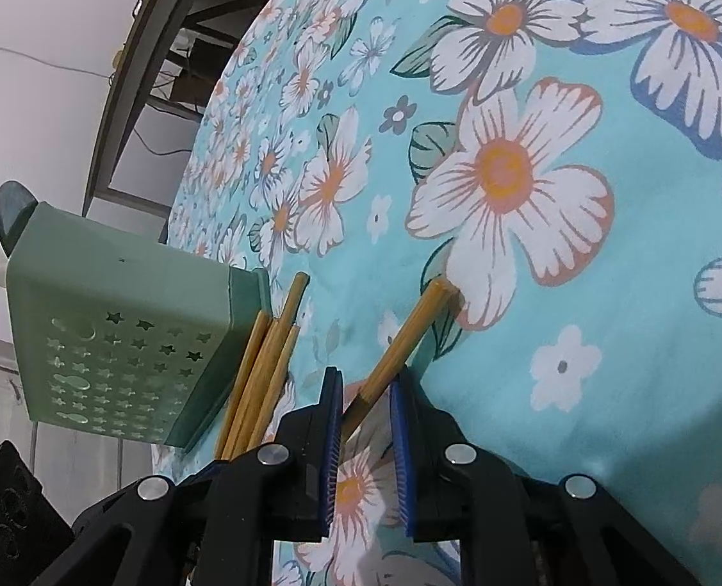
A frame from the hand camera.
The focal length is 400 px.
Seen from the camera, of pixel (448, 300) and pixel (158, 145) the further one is pixel (158, 145).
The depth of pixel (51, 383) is 19.1 centimeters.
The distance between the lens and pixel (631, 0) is 6.7 centimeters.
